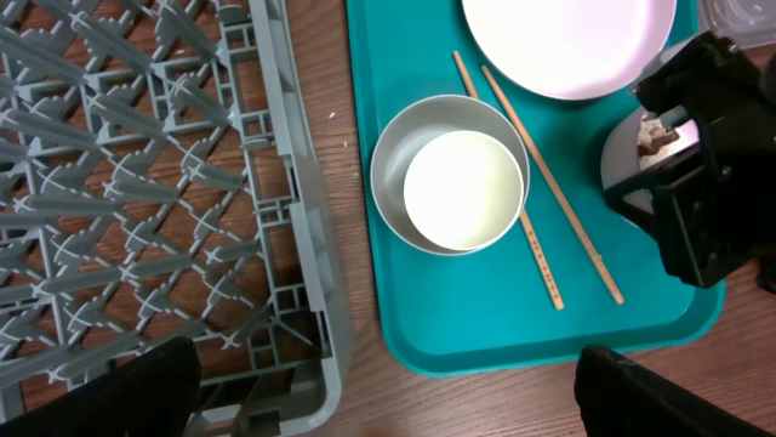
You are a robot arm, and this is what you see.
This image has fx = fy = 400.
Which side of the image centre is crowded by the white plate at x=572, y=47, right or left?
right

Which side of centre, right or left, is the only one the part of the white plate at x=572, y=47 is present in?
right

